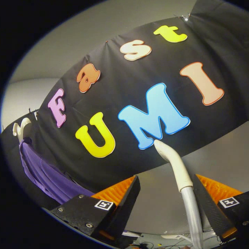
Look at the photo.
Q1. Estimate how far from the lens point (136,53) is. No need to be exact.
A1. 61 centimetres

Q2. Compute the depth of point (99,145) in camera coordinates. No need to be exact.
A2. 77 centimetres

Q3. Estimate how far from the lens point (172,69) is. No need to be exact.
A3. 54 centimetres

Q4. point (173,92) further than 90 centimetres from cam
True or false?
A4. false

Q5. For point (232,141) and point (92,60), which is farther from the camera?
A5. point (92,60)

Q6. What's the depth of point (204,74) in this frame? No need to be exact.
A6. 47 centimetres

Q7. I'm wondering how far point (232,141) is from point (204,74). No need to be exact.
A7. 48 centimetres

